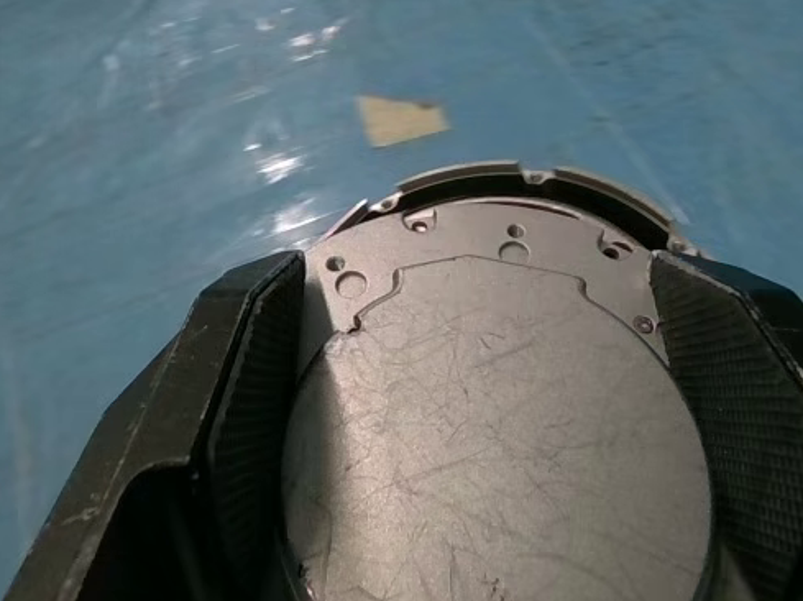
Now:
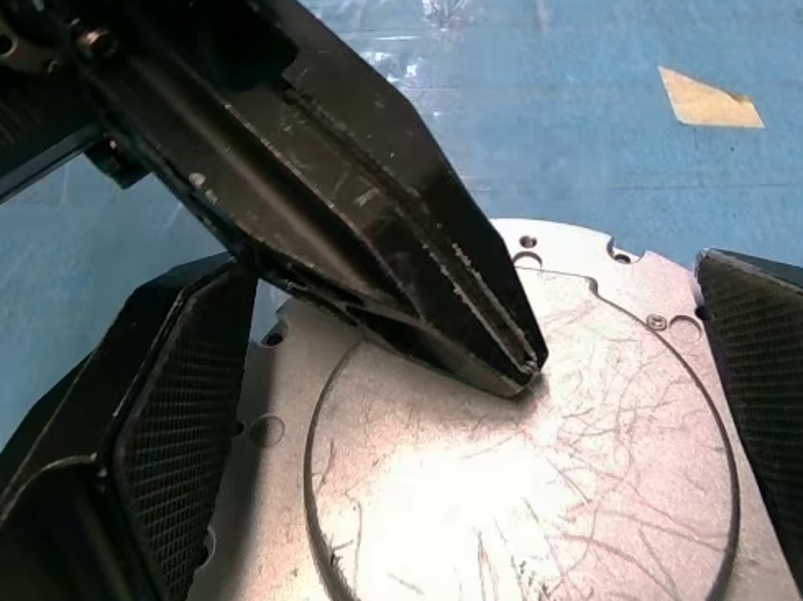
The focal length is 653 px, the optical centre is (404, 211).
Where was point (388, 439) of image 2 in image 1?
moved
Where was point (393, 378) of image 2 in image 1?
moved
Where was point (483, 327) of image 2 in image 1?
moved
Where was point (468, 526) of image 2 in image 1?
moved
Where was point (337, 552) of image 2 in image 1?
moved
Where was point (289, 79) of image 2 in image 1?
out of view
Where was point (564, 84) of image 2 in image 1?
[271, 142]
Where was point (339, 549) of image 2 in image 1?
moved
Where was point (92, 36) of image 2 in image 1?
out of view
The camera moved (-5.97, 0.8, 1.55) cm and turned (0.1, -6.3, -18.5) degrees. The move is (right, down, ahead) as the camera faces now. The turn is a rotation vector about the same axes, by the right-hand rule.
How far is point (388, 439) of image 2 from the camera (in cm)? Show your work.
Match in image 1: it moved, so can't triangulate
Estimated depth ≈ 8.5 cm
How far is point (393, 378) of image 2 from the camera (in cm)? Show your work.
Match in image 1: it moved, so can't triangulate
Estimated depth ≈ 9.0 cm
